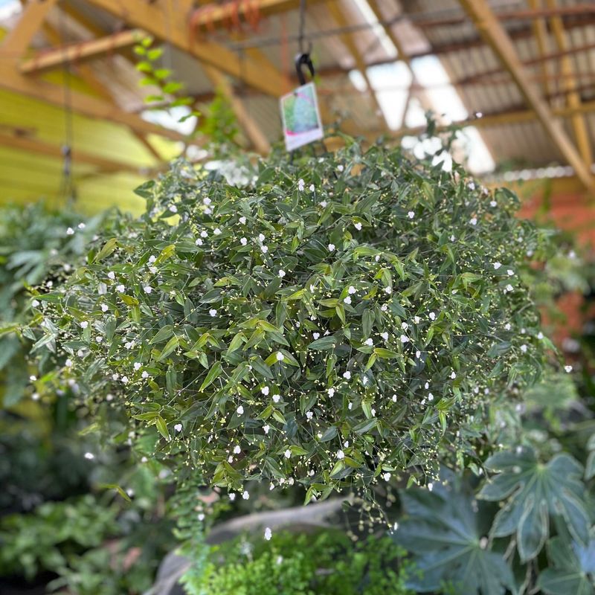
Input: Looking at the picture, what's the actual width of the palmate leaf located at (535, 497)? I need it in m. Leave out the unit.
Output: 0.27
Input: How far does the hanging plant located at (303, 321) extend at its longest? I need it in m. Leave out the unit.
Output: 0.81
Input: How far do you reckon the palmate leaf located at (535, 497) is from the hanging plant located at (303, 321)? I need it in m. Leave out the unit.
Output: 0.86
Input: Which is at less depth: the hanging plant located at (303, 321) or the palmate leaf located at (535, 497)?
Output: hanging plant
